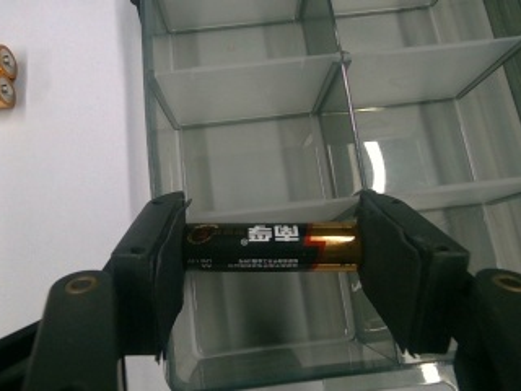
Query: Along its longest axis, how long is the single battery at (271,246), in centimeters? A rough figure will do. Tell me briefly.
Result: Looks like 4 centimetres.
